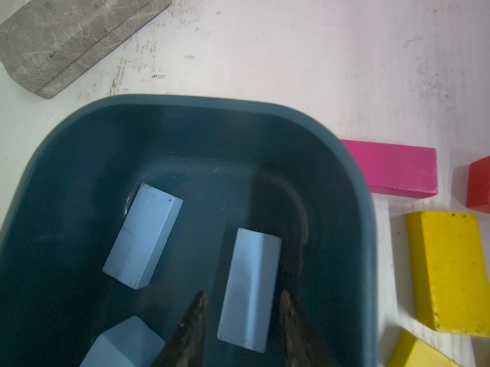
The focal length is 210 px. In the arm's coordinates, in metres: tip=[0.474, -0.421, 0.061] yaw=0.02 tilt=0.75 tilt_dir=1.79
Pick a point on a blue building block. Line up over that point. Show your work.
Blue building block: at (249, 290)
Spot straight below the gripper: (255, 286)
Offset right in the image ≈ -0.003 m
Offset up in the image ≈ -0.002 m
Image right, in the arm's axes = (cos(yaw), sin(yaw)) = (cos(0.02), sin(0.02)) = (1.000, 0.020)
Image up, in the arm's axes = (-sin(yaw), cos(yaw)) = (-0.020, 1.000)
Move = offset right × image right + offset up × image up = -0.003 × (1.000, 0.020) + (-0.002) × (-0.020, 1.000) = (-0.003, -0.002) m
Goal = tip + move = (0.474, -0.421) + (-0.003, -0.002) = (0.471, -0.423) m
Distance to move = √((-0.003)² + (-0.002)²) = 0.004 m
Lined up to begin with (within 0.02 m)? 0.004 < 0.02, so yes
